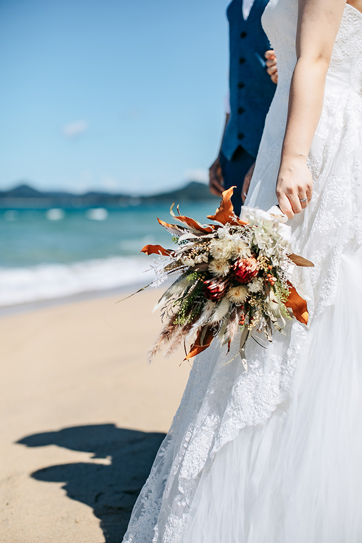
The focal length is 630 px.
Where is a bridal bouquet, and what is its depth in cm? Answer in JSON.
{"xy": [226, 279], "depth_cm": 134.4}
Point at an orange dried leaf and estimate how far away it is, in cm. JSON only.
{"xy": [191, 222], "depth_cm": 138.0}
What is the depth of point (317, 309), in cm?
137.2
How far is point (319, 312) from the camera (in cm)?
136.5
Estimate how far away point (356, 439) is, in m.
1.290
